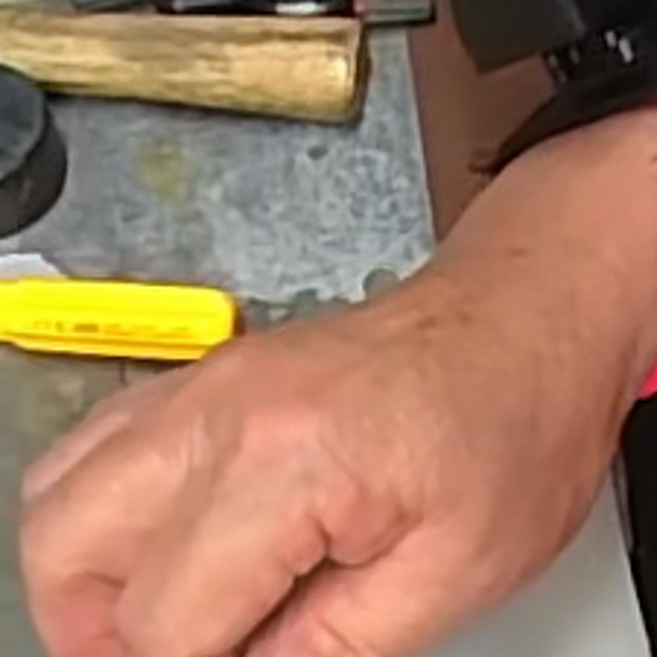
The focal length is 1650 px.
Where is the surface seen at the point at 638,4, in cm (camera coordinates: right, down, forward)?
(5.4, -5.6, 29.3)

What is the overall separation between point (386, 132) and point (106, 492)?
0.15 meters

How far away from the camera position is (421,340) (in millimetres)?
282

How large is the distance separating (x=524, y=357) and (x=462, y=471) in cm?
2.4

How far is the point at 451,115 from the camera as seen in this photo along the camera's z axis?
0.41 metres

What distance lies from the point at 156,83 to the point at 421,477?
165 millimetres

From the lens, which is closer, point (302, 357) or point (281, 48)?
point (302, 357)

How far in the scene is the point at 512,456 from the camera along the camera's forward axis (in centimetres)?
28.0

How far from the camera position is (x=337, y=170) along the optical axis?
40.1 cm

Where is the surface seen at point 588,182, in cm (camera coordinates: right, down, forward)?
(4.8, -2.7, 30.4)

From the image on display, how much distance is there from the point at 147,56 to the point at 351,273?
0.07 m

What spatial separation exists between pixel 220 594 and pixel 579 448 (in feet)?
0.23

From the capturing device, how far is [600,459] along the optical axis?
11.55 inches

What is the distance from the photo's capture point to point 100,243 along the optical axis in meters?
0.40

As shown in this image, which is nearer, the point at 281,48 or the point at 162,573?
the point at 162,573

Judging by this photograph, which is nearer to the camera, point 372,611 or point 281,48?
point 372,611

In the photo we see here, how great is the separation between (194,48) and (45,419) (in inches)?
3.78

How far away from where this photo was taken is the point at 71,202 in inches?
16.03

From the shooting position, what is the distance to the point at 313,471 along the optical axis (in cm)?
26.5

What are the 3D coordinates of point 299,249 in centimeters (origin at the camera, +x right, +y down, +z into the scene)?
(-0.7, -1.8, 39.0)

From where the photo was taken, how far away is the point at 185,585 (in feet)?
0.89
